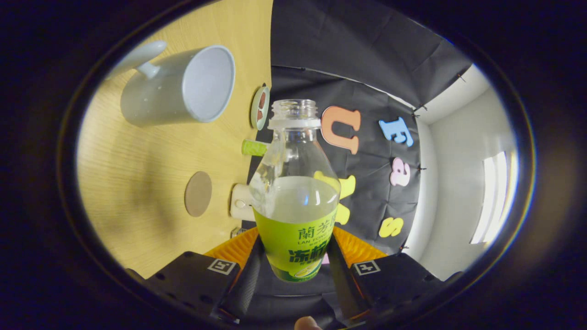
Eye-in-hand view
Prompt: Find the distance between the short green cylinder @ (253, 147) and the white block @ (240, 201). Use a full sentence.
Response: The actual distance between the short green cylinder @ (253, 147) and the white block @ (240, 201) is close to 0.227 m.

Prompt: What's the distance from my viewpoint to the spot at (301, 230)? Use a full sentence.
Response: The camera sees the spot at (301, 230) at a depth of 0.083 m.

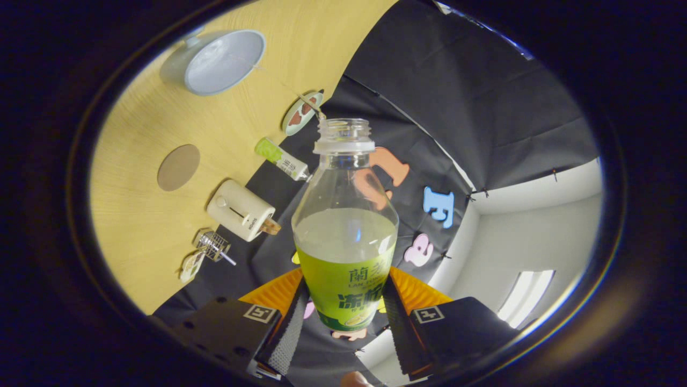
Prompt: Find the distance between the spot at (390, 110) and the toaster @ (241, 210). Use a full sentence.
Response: The actual distance between the spot at (390, 110) and the toaster @ (241, 210) is close to 0.973 m.

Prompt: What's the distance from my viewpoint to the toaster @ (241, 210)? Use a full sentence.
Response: The camera sees the toaster @ (241, 210) at a depth of 0.392 m.

